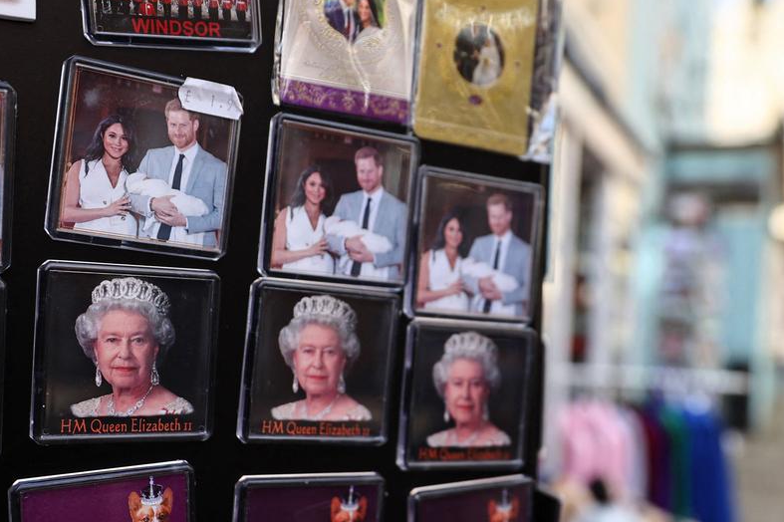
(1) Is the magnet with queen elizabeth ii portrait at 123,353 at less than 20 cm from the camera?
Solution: No.
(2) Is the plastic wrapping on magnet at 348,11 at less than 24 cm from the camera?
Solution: No.
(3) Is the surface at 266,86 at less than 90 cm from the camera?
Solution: Yes.
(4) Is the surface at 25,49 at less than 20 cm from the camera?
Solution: No.
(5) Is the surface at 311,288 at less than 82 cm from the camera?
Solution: Yes.
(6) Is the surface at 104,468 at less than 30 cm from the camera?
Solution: No.
